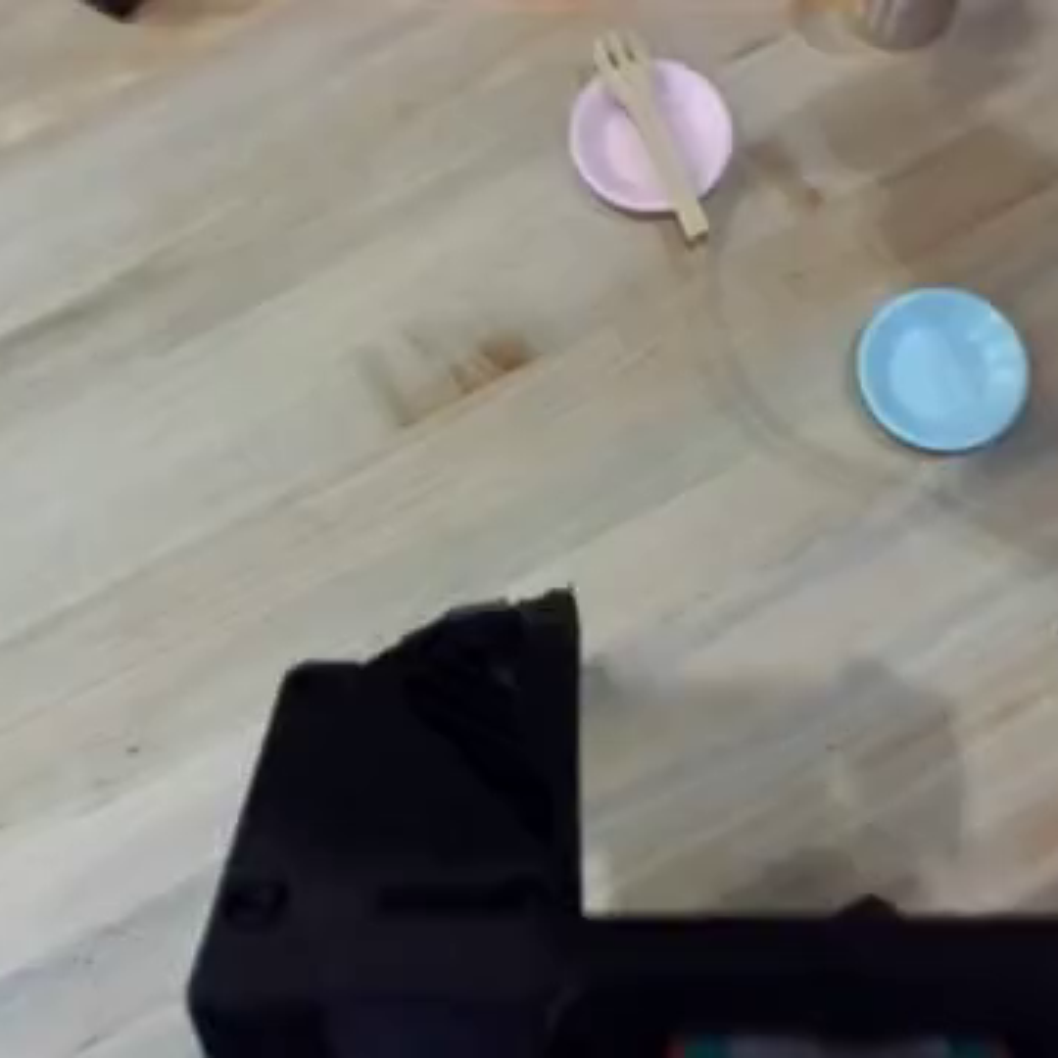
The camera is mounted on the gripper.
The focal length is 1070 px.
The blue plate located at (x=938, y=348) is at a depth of 51 cm.
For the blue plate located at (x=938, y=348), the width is 8 cm.
